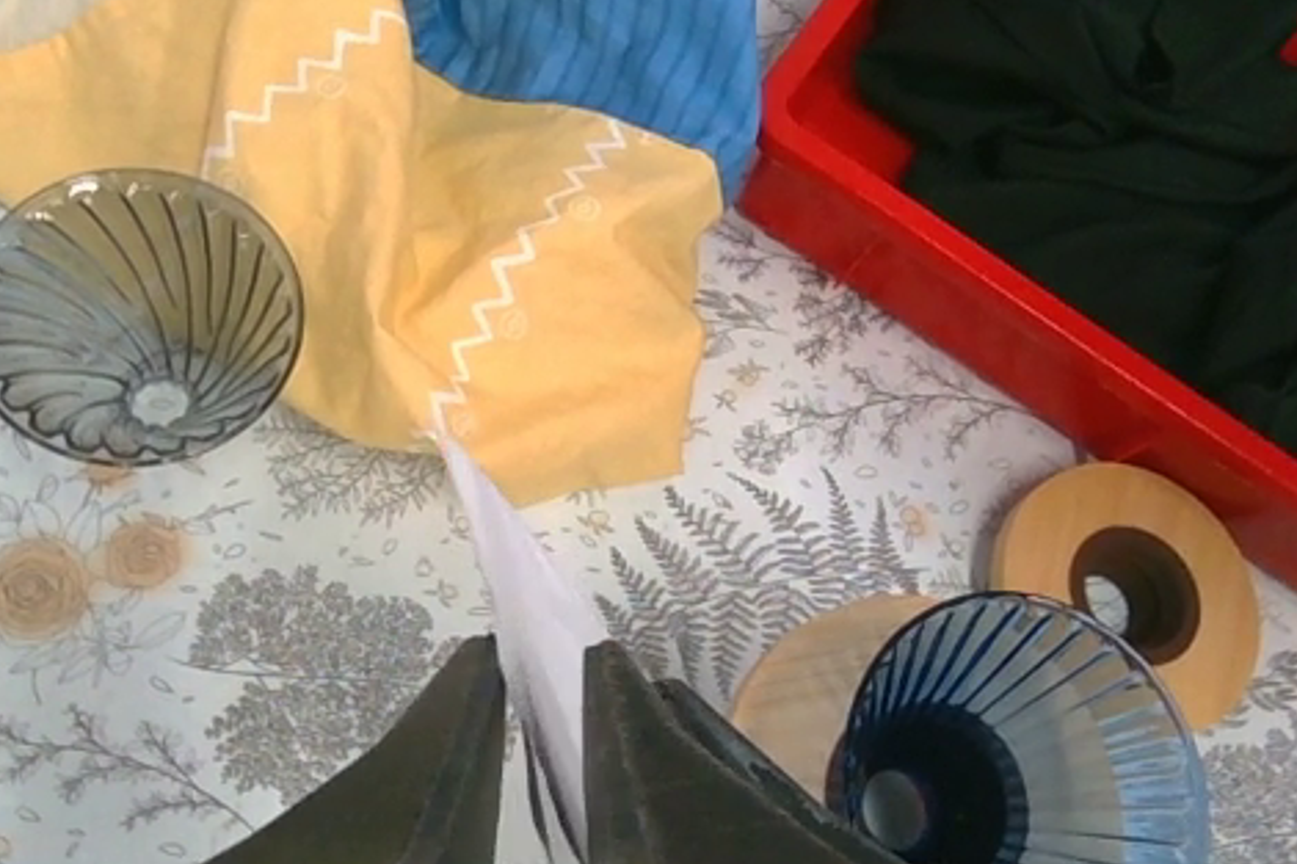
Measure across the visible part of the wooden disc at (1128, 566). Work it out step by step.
Physical size ≈ 11.8 cm
Edges: (1029, 495), (1255, 658)
Size in pixels = √((1255 − 1029)² + (658 − 495)²) = 279 px
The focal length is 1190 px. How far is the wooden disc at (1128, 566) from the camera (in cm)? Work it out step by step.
Depth = focal length × physical size ÷ size in pixels = 1190 × 11.8 ÷ 279 = 50.3 cm
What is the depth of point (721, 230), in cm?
54.5
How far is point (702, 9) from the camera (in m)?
0.468
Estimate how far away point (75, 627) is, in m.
0.437
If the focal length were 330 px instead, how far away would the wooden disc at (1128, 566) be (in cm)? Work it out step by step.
Depth = focal length × physical size ÷ size in pixels = 330 × 11.8 ÷ 279 = 14.0 cm
